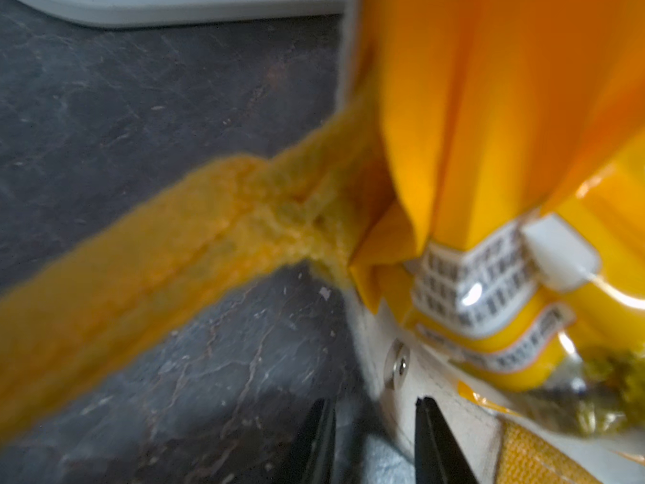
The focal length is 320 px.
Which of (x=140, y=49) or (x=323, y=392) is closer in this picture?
(x=323, y=392)

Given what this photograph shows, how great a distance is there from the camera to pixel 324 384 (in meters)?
0.111

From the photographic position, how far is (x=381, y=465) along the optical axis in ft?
0.347

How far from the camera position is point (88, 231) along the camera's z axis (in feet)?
0.361

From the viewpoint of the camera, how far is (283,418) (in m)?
0.104

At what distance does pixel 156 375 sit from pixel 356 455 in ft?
0.212

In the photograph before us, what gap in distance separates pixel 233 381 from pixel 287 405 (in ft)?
0.059

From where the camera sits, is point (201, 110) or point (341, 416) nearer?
point (341, 416)

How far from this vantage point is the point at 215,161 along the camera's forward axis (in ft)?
0.423

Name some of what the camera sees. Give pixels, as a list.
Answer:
- packet (553, 106)

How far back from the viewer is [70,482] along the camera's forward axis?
0.288 ft

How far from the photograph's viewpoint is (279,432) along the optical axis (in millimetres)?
102

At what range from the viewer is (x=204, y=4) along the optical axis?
0.152m

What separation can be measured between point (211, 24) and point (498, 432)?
208mm

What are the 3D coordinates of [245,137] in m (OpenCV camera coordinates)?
(-0.031, -0.041, 0.139)

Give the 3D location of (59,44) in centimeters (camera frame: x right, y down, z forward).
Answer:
(-9.3, -6.7, 13.1)

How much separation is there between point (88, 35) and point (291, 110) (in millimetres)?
77

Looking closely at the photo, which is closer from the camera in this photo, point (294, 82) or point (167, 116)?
point (167, 116)
